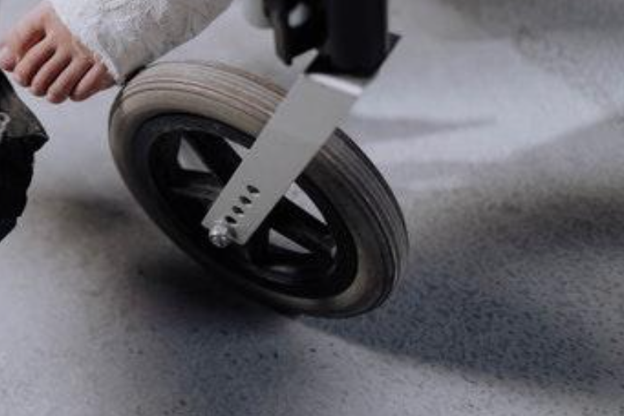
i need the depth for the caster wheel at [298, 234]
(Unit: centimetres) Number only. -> 126
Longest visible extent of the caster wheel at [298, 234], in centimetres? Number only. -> 21
